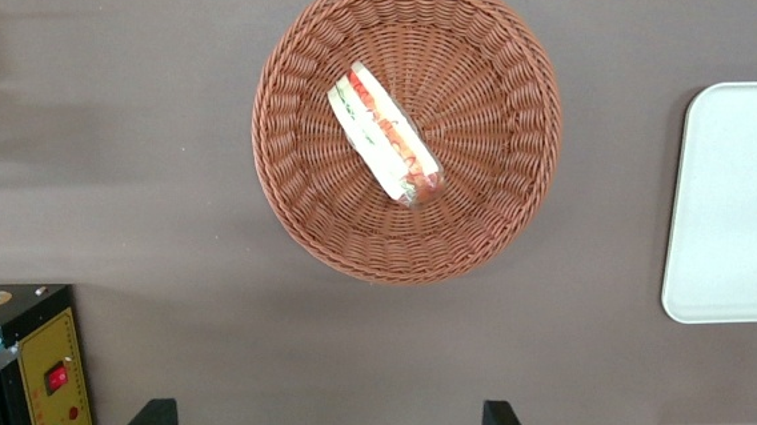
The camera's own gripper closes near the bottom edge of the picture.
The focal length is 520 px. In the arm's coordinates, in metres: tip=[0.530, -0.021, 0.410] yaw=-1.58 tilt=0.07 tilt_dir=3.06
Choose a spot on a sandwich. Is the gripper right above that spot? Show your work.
Sandwich: at (384, 136)
Spot straight below the gripper: (360, 205)
Gap right in the picture ~ 0.023 m
Gap up in the picture ~ 0.074 m
Picture right, in the arm's axes = (cos(yaw), sin(yaw)) = (cos(-1.58), sin(-1.58)) = (-0.009, -1.000)
Picture up, in the arm's axes = (-sin(yaw), cos(yaw)) = (1.000, -0.009)
Move = gap right * picture right + gap up * picture up = 0.023 * (-0.009, -1.000) + 0.074 * (1.000, -0.009) = (0.074, -0.024) m
Target = tip + move = (0.530, -0.021) + (0.074, -0.024) = (0.604, -0.045) m
Distance to move = sqrt(0.074**2 + (-0.024)**2) = 0.078 m
Lined up (within 0.02 m)? 0.078 >= 0.02, so no
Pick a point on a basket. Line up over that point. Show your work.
Basket: at (503, 88)
Spot straight below the gripper: (360, 205)
Gap right in the picture ~ 0.145 m
Gap up in the picture ~ 0.117 m
Picture right, in the arm's axes = (cos(yaw), sin(yaw)) = (cos(-1.58), sin(-1.58)) = (-0.009, -1.000)
Picture up, in the arm's axes = (-sin(yaw), cos(yaw)) = (1.000, -0.009)
Move = gap right * picture right + gap up * picture up = 0.145 * (-0.009, -1.000) + 0.117 * (1.000, -0.009) = (0.116, -0.146) m
Target = tip + move = (0.530, -0.021) + (0.116, -0.146) = (0.646, -0.167) m
Distance to move = sqrt(0.116**2 + (-0.146)**2) = 0.186 m
Lined up to begin with (within 0.02 m)? 0.186 >= 0.02, so no
